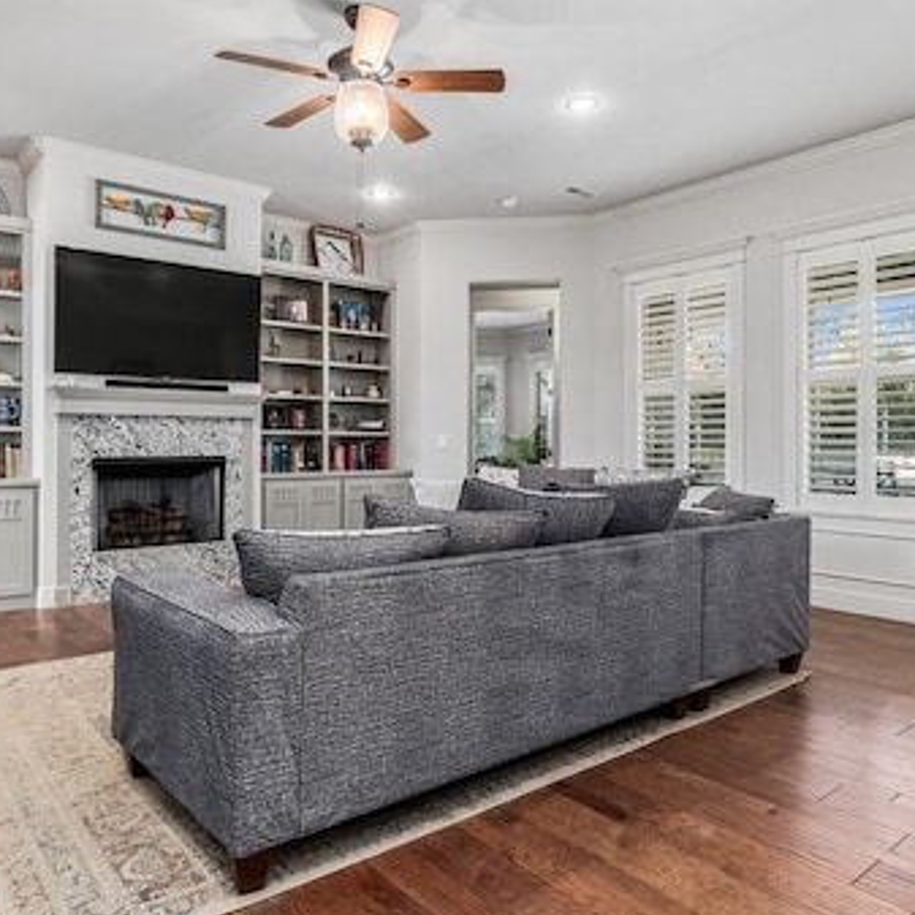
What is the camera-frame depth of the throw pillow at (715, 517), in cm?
342.2
